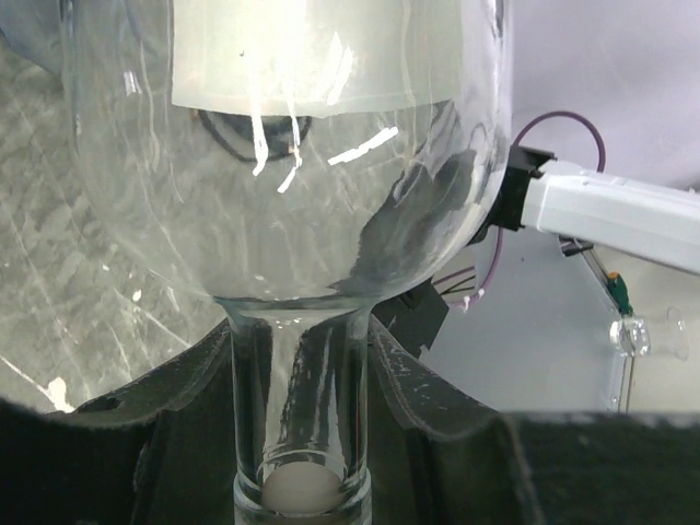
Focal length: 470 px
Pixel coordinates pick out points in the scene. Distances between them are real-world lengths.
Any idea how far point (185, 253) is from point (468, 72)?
Close to 6.7 centimeters.
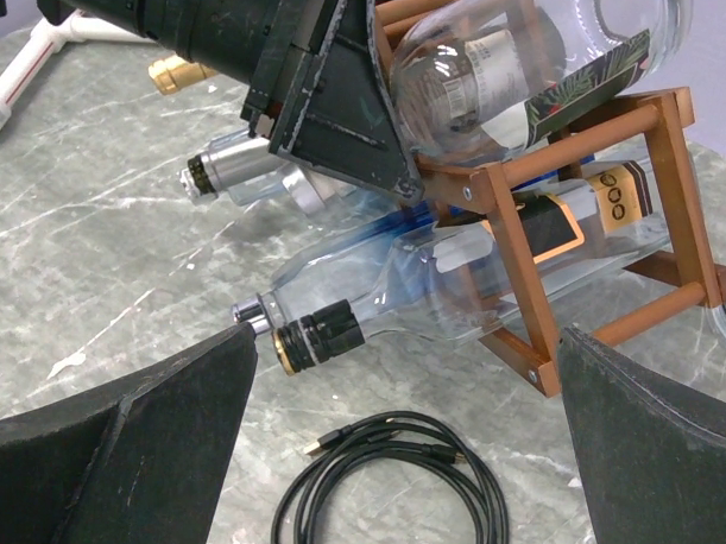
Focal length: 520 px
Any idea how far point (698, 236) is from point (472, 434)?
Close to 22.8 centimeters.
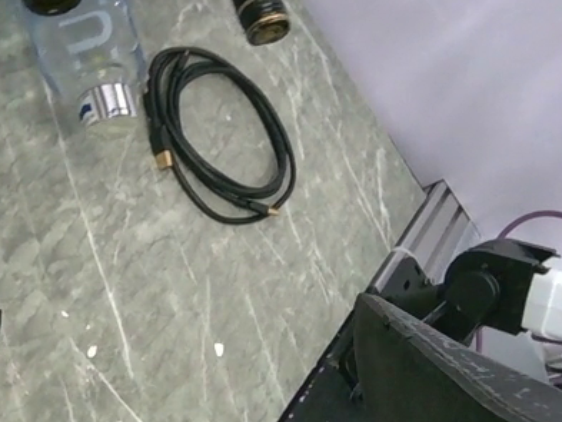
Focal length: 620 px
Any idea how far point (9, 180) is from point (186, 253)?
Close to 14.3 centimeters.
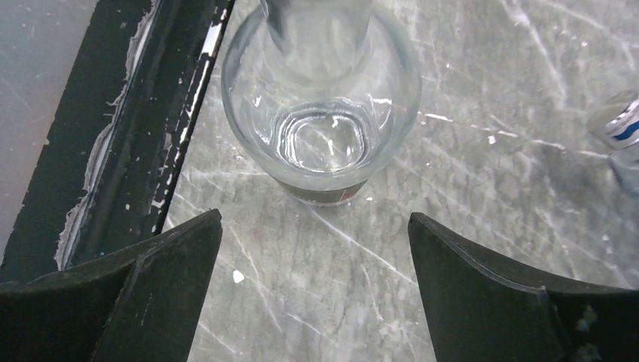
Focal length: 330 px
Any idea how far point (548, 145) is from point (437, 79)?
Close to 11.1 centimeters.
